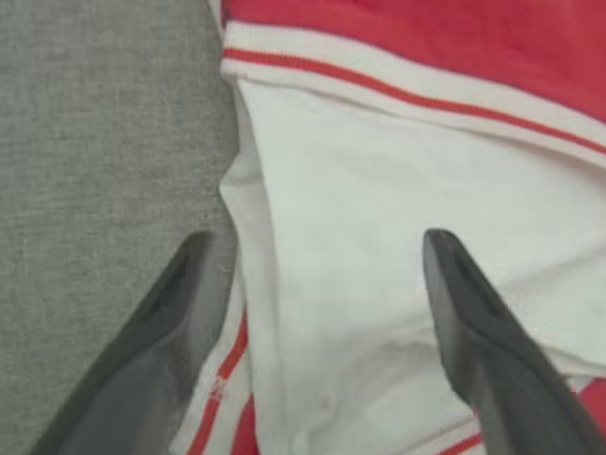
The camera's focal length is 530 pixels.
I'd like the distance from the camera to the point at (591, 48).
17.6 cm
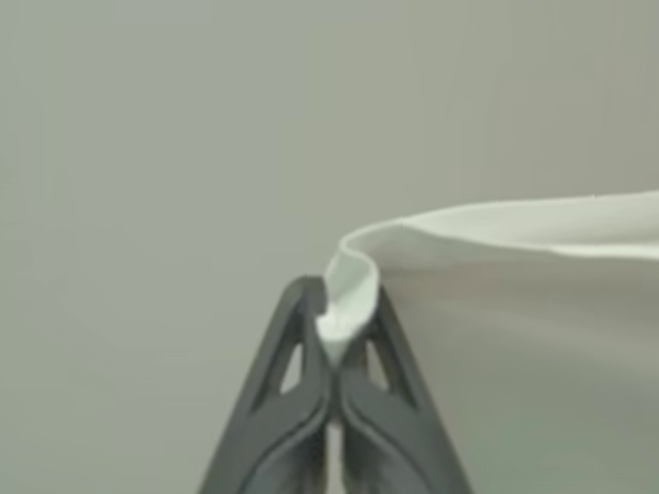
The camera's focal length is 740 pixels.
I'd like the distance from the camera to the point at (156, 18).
31.9 cm
